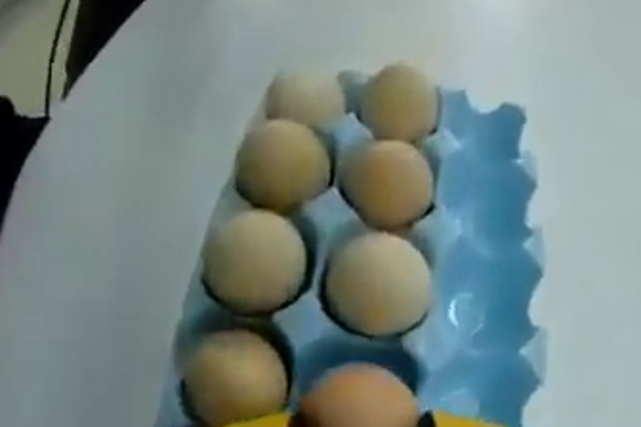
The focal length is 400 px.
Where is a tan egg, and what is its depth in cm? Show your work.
Location: (256, 252)
Opposite edges: (203, 262), (306, 262)
Span in the image = 306 - 203 = 103 px
Physical span ~ 3.9 cm
Depth = focal length * physical span / span in the image = 400 * 3.9 / 103 = 15.1 cm
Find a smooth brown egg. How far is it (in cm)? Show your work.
Location: (283, 172)
Opposite edges: (238, 153), (328, 178)
Span in the image = sqrt((328 - 238)**2 + (178 - 153)**2) = 93 px
Physical span ~ 4.0 cm
Depth = focal length * physical span / span in the image = 400 * 4.0 / 93 = 17.2 cm
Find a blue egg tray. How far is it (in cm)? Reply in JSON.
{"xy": [474, 363], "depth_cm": 15.1}
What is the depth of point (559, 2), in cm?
34.5
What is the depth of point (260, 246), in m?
0.14
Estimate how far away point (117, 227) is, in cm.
19.8
